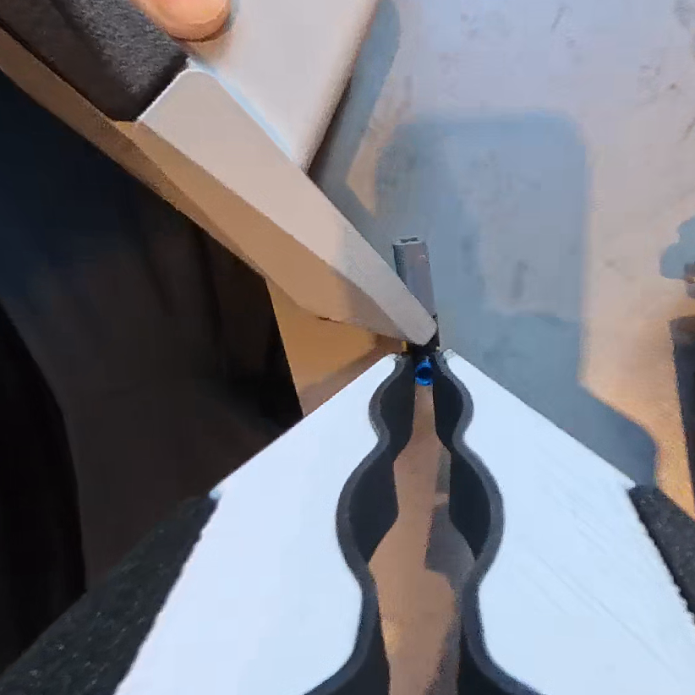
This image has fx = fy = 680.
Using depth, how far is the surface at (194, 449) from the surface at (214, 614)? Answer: ~237 millimetres
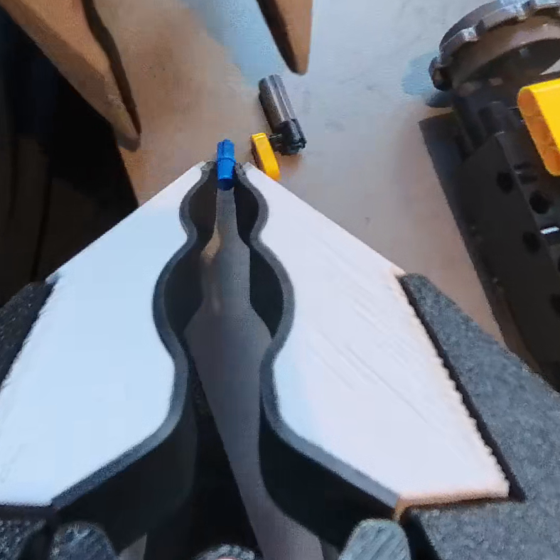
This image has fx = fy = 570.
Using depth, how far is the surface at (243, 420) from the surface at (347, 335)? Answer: ~75 millimetres
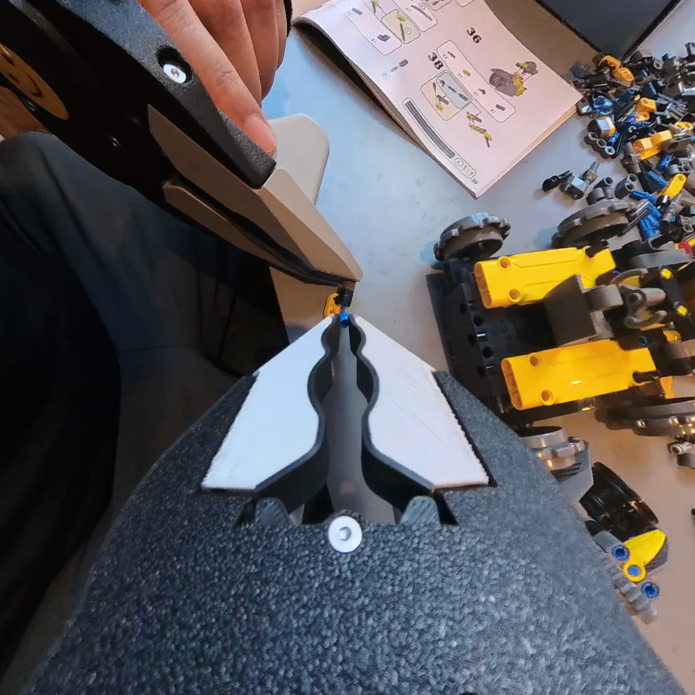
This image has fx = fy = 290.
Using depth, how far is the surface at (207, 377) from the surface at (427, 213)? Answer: ~229 millimetres
